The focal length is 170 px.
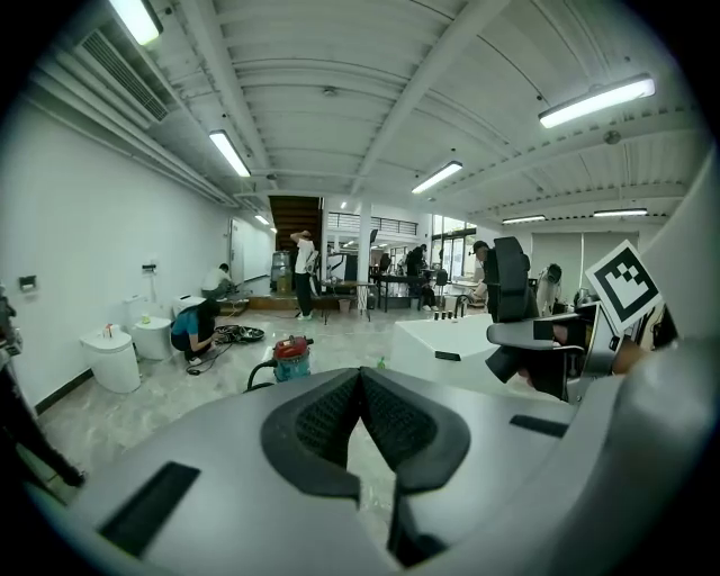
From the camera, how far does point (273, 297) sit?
11.336 ft

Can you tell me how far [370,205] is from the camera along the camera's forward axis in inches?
143.25

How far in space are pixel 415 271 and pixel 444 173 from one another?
8.859 ft

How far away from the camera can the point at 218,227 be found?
3.281m

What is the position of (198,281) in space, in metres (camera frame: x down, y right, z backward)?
(-0.032, -3.193, -2.693)

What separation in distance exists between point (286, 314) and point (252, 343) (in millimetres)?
1232

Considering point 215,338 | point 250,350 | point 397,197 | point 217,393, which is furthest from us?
point 397,197

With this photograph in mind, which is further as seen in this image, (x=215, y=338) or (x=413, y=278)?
(x=413, y=278)

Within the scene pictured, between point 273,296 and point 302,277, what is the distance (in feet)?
3.582

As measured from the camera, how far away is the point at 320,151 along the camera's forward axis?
2.157 meters

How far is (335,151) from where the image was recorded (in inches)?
85.67

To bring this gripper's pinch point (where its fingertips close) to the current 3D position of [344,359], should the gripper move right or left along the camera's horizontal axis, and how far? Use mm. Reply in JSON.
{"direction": "left", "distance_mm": 155}

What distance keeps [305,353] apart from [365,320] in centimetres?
192.9

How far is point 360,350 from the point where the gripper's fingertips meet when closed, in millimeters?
2124

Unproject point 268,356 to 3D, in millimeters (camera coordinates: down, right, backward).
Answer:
(847, -1038, -1765)

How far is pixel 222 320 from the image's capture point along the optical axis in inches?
101.36

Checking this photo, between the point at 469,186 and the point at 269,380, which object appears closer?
the point at 269,380

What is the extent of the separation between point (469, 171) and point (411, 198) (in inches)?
63.13

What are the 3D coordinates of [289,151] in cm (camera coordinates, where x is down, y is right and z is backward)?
(-198.3, -101.6, -207.9)

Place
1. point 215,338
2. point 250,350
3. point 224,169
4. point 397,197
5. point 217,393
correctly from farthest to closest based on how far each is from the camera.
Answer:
point 397,197 > point 224,169 > point 250,350 > point 215,338 > point 217,393

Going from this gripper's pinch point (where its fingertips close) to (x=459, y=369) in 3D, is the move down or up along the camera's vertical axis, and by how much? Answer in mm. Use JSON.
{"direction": "down", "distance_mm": 526}

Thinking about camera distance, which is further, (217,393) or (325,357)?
(325,357)

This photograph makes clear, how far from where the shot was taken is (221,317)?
2675mm

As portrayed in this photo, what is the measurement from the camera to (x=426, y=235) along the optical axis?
488.4cm

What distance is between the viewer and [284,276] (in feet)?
13.038

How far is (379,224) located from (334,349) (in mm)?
3865

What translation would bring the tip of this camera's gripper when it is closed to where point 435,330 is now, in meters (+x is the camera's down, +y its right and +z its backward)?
(0.360, 0.683, -1.290)
